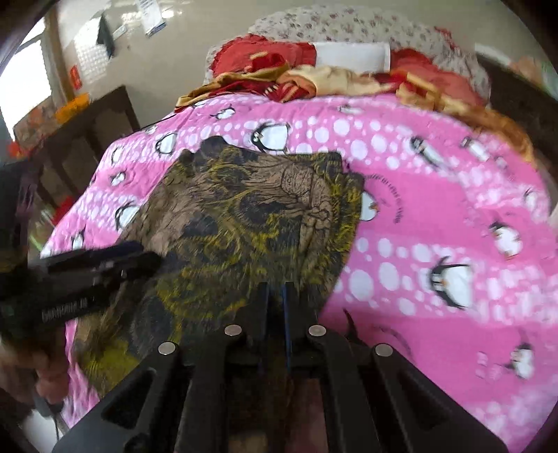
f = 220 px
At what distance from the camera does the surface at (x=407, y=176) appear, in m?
0.176 metres
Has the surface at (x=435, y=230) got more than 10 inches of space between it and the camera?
no
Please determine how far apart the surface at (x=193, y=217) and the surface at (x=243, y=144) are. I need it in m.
0.126 metres
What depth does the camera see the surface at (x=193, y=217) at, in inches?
6.9 inches
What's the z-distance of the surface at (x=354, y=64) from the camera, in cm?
52.3 centimetres
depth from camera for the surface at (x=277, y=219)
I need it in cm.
15.3 centimetres
